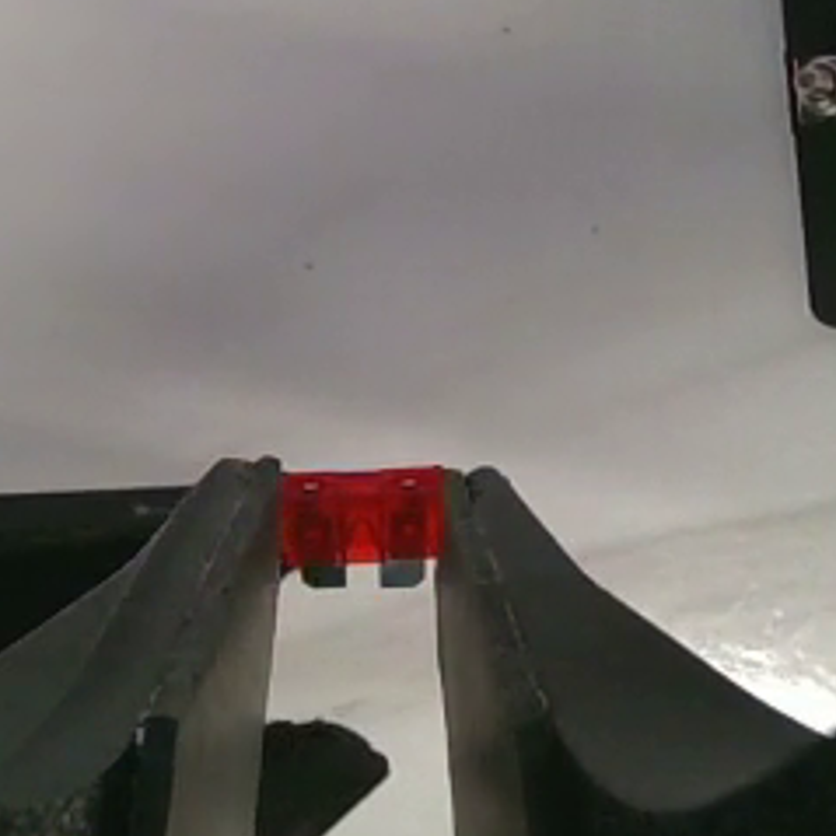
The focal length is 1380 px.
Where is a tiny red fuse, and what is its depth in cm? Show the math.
Location: (341, 515)
Endpoints: (362, 473), (362, 564)
Span in the image = 564 - 473 = 91 px
Real span ≈ 1.0 cm
Distance from the camera = focal length · real span / span in the image = 1380 · 1.0 / 91 = 15.2 cm
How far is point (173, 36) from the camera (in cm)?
33.2
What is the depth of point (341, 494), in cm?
15.1
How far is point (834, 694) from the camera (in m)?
0.257
